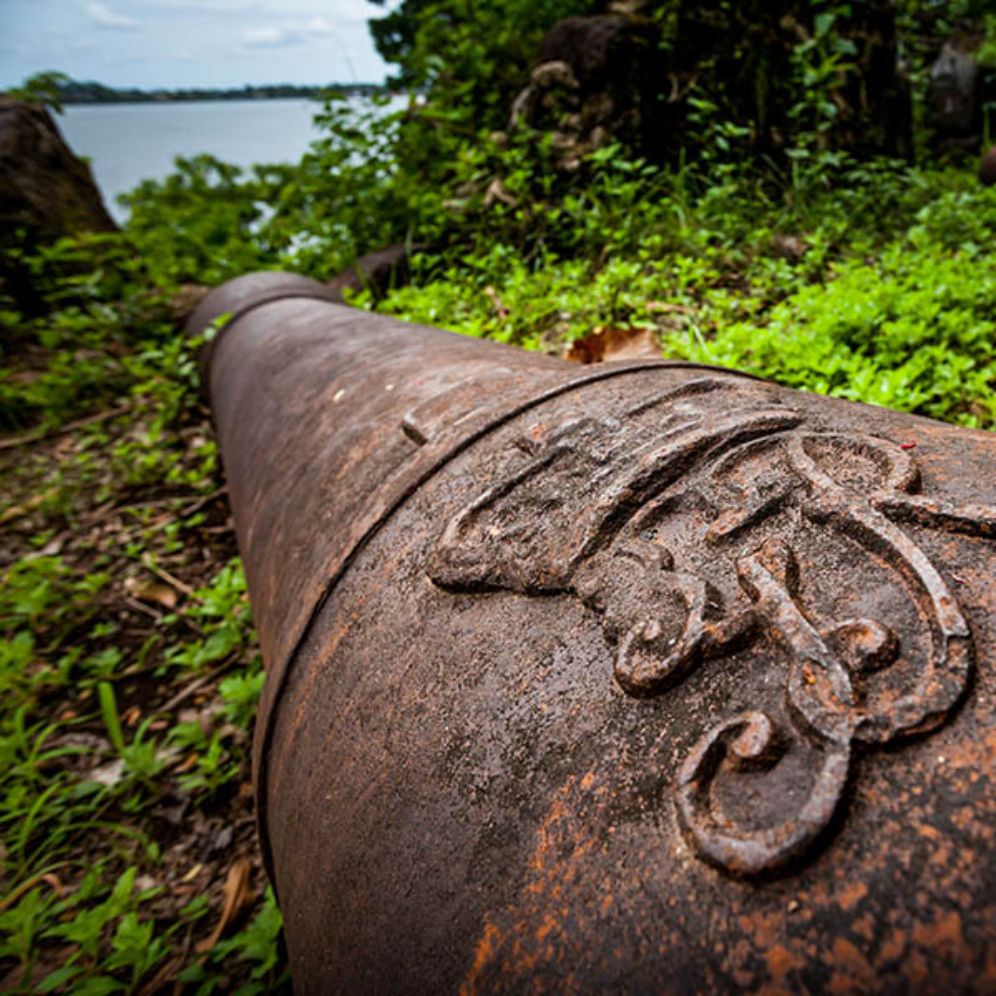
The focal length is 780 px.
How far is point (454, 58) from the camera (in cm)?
459.6
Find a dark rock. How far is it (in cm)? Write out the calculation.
Location: (593, 87)
Edge pixels: (551, 140), (643, 20)
Size in the image = √((643 − 551)² + (140 − 20)²) = 151 px
Real size ≈ 75.0 cm
Depth = focal length × real size / size in the image = 780 × 75.0 / 151 = 387.4 cm
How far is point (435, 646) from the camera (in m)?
1.243
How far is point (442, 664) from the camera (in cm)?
122.7
